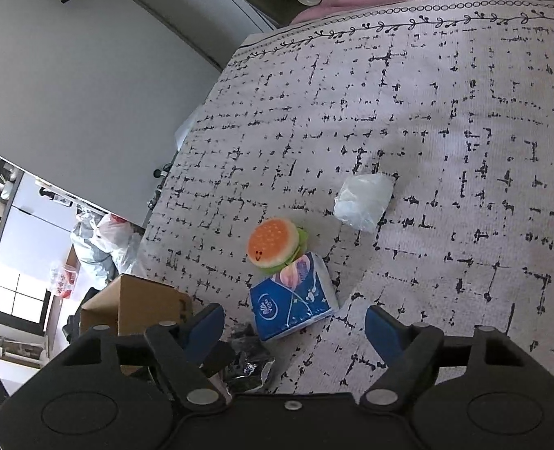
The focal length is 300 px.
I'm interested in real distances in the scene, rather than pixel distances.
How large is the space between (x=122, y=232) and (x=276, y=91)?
1179 mm

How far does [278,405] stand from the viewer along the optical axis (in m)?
0.054

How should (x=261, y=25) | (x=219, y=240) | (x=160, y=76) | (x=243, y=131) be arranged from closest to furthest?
(x=219, y=240), (x=243, y=131), (x=261, y=25), (x=160, y=76)

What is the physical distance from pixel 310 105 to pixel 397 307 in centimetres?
24.2

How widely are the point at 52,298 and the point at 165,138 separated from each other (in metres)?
2.193

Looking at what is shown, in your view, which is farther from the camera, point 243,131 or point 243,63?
point 243,63

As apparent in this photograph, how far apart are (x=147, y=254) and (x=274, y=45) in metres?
0.387

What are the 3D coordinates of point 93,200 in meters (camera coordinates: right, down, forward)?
(-0.808, -0.112, 1.167)

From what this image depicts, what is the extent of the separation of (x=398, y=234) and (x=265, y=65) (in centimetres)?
34.2

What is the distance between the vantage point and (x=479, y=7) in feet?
0.716

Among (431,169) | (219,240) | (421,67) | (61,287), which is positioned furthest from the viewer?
(61,287)

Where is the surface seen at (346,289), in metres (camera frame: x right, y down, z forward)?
(0.054, 0.049, 0.228)

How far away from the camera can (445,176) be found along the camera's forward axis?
208mm

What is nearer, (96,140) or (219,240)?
(219,240)

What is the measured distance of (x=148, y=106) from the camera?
1.258 metres

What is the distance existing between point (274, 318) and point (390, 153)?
0.170 meters

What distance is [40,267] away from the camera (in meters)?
1.901

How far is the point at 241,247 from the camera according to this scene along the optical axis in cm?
32.5

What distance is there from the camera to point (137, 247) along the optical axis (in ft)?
4.391

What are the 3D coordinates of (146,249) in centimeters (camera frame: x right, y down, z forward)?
(-20.6, 3.7, 44.8)

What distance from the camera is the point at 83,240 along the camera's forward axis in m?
1.334

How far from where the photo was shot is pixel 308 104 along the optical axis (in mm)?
334

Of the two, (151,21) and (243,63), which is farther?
(151,21)
